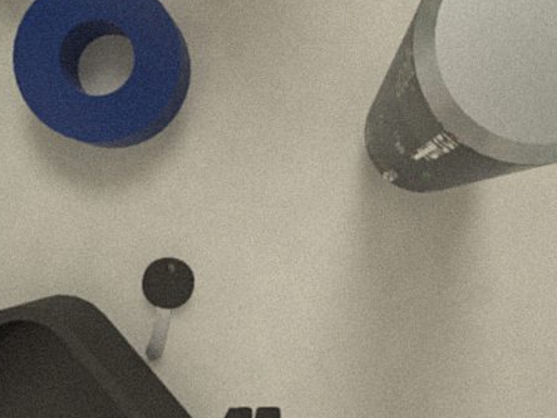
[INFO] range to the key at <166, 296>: 0.25 m
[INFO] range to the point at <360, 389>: 0.25 m
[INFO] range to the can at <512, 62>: 0.12 m
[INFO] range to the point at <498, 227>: 0.25 m
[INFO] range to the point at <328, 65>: 0.25 m
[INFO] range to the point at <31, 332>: 0.26 m
